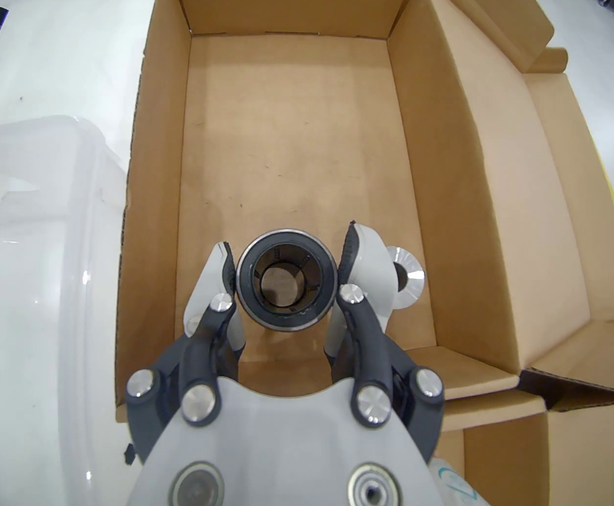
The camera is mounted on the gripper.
Q: checking depth order, the silver disc @ (408,278) or the point at (343,50) nearer the camera?
A: The silver disc @ (408,278).
Q: Give me the depth of the cardboard box @ (285,141). In inches, please. No need to be exact.
A: Approximately 8 in.
Q: Guess how far the point at (459,372) is from the lens. In inches, please. No need to be exact.
A: Approximately 5 in.
Q: What's the distance to the point at (346,79) from the camera position in inches? No need to be exact.
A: Approximately 9 in.
Q: Range to the point at (95,143) in inches? No need to be exact.
A: Approximately 4 in.
Q: So how far is the cardboard box @ (285,141) from the silver disc @ (408,278) in inches? No need to be exact.
A: Approximately 6 in.
Q: Along the viewing direction, how far away is the point at (168,289) in inches? No need to be exact.
A: Approximately 6 in.
Q: Tell me the distance between the camera and the point at (462,360). In inches, please. No need to be exact.
A: Approximately 6 in.
